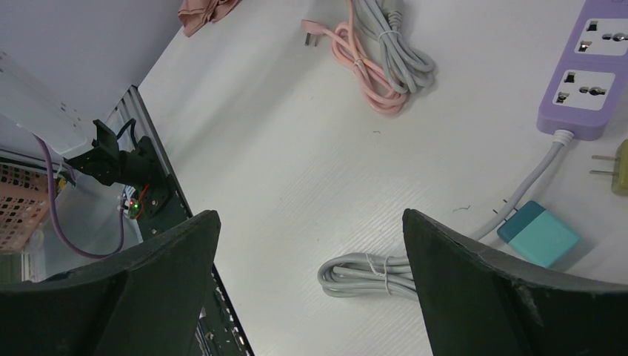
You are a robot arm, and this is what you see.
How far should I advance the hand so its fingertips are level with the teal plug at (539, 236)?
Answer: Approximately 1.8 inches.
sideways offset the teal plug at (539, 236) vs gripper
Answer: Right by 7.4 inches.
